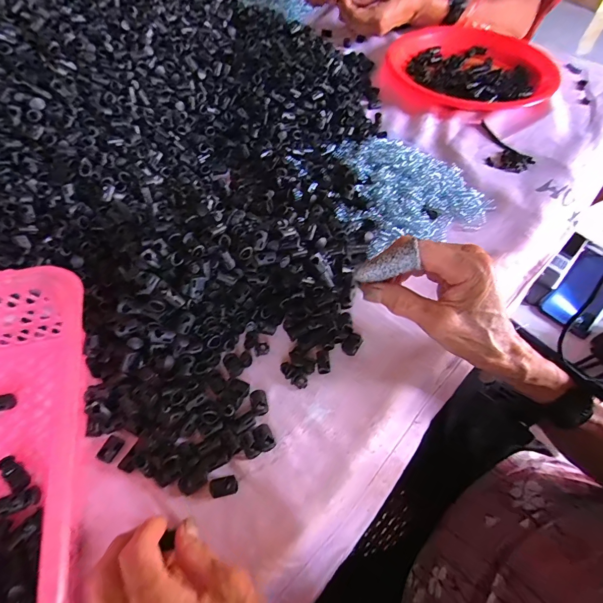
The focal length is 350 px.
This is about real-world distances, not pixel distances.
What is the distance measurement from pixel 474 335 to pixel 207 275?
22.0 cm

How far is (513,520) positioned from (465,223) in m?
0.300

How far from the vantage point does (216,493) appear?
25.7cm

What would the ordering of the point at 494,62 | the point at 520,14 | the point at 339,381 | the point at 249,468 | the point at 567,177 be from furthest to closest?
the point at 520,14, the point at 494,62, the point at 567,177, the point at 339,381, the point at 249,468

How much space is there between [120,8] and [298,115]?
0.855 ft

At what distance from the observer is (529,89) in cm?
53.4

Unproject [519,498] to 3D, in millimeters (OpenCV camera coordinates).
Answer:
(211, 191, 338)

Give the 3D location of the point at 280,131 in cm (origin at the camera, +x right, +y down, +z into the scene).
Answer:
(-2.8, -22.2, 45.7)

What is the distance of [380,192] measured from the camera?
39.9cm

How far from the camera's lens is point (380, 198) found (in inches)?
15.52

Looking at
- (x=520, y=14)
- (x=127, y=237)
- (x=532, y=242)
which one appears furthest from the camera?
(x=520, y=14)

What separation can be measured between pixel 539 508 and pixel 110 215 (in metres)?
0.489

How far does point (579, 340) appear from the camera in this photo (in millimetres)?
505

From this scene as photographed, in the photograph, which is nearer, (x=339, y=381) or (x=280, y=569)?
(x=280, y=569)

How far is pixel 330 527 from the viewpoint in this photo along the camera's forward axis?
259mm

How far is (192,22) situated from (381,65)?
0.296 metres

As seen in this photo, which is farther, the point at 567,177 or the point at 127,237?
the point at 567,177

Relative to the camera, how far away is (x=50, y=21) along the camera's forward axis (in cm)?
40.9

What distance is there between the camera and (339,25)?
696 mm

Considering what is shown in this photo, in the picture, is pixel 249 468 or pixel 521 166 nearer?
pixel 249 468

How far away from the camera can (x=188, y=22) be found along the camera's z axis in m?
0.487

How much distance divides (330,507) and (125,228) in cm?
31.3

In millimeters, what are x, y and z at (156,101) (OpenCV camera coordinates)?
(-181, -249, 437)
